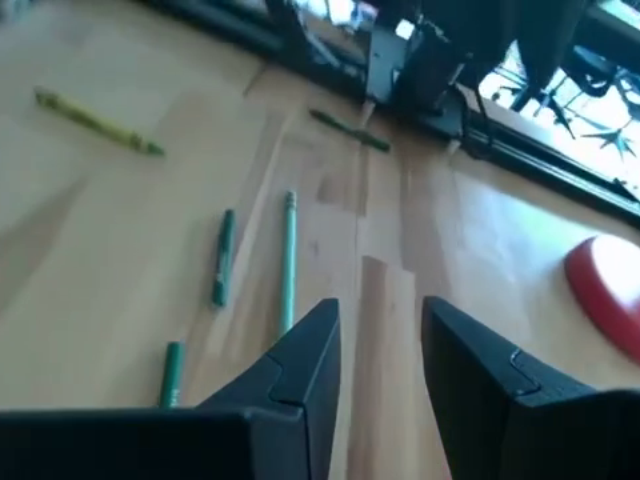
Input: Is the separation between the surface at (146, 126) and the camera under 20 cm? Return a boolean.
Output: false
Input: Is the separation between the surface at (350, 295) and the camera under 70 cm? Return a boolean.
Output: true
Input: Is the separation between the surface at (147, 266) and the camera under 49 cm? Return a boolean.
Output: true
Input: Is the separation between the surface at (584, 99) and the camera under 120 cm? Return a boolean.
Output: false
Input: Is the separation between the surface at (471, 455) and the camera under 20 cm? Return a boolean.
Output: true
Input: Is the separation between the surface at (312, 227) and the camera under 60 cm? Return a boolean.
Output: true
